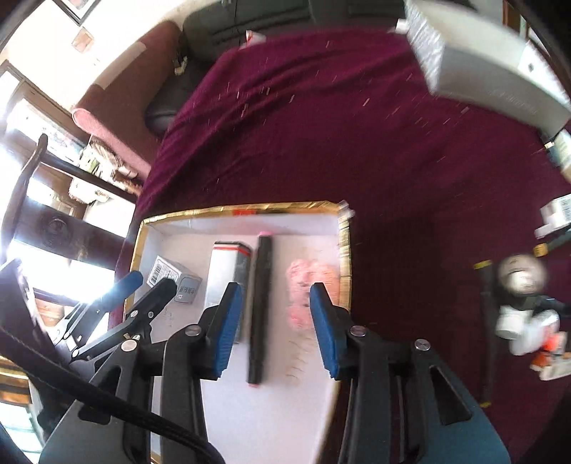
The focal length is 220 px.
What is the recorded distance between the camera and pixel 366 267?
0.607 ft

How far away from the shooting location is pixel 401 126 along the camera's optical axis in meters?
0.211

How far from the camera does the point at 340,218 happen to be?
6.49 inches

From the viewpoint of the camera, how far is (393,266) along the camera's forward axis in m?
0.177

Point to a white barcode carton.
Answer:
[175,278]

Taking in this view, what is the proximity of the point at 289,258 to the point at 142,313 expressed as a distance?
13.6 centimetres

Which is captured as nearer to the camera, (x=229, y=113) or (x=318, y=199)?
(x=318, y=199)

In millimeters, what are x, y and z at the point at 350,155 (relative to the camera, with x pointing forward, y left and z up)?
(222, -81, 90)

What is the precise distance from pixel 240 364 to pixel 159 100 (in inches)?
39.59

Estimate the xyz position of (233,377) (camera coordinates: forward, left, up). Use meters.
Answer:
(0.190, 0.045, -0.145)

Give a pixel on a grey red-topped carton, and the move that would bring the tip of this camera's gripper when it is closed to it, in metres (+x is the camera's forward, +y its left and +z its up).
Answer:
(228,264), offset (0.067, 0.045, 0.011)

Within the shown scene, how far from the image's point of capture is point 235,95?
322mm

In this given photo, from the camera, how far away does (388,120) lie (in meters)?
0.219

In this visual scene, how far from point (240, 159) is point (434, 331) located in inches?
11.55

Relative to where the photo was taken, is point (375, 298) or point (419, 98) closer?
point (375, 298)

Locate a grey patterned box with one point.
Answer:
[493, 61]

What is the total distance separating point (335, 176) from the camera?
0.221m

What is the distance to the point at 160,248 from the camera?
0.855ft

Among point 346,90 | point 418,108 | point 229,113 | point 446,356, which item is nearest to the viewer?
point 446,356

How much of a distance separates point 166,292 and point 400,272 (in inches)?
7.77
